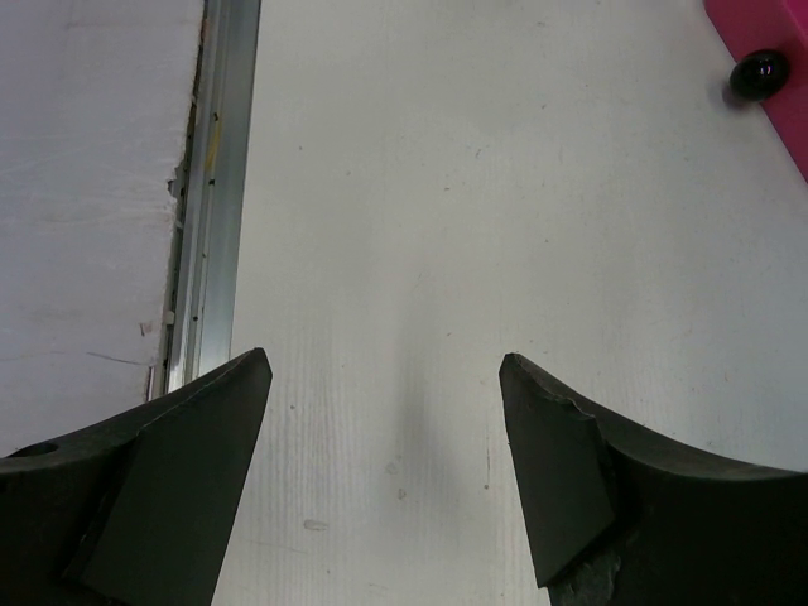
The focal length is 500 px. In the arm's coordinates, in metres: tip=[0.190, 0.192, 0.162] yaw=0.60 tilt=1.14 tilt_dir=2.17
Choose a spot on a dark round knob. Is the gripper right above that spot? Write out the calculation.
Dark round knob: at (761, 72)
Going straight down, the gripper lands at: (394, 401)
Error right in the picture ~ 0.222 m
Error up in the picture ~ 0.196 m
Picture right, in the arm's axes = (cos(yaw), sin(yaw)) = (cos(0.60), sin(0.60)) = (0.825, 0.565)
Picture up, in the arm's axes = (-sin(yaw), cos(yaw)) = (-0.565, 0.825)
Move = error right * picture right + error up * picture up = 0.222 * (0.825, 0.565) + 0.196 * (-0.565, 0.825) = (0.072, 0.287) m
New position = tip + move = (0.190, 0.192) + (0.072, 0.287) = (0.262, 0.479) m
Length of the move = sqrt(0.072**2 + 0.287**2) = 0.296 m
Lined up (within 0.02 m)? 0.296 >= 0.02, so no
